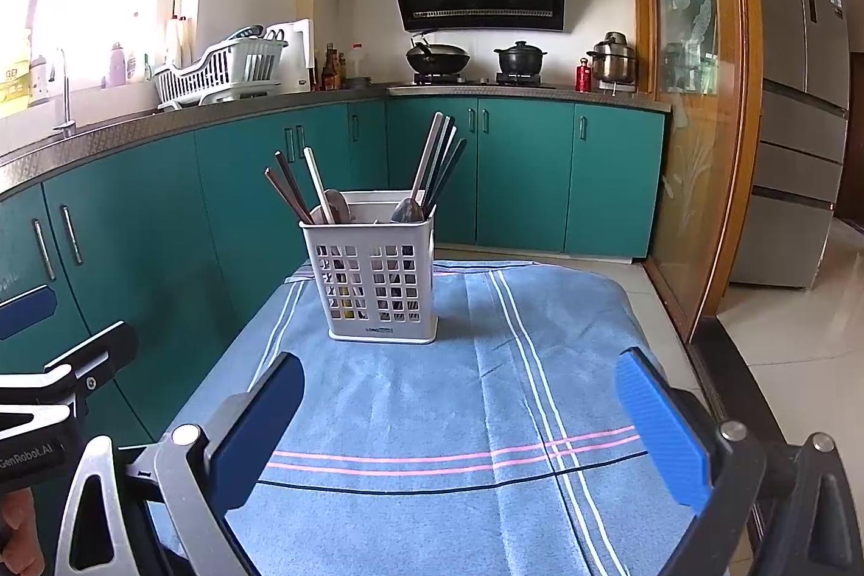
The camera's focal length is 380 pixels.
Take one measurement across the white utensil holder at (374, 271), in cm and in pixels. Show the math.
Physical size: about 18.0 cm
Edges: (365, 191), (371, 341)
Size in pixels = sqrt((371 - 365)^2 + (341 - 191)^2) = 150 px
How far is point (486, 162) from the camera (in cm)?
162.7
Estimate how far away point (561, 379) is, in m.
0.380
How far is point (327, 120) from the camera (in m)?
1.121
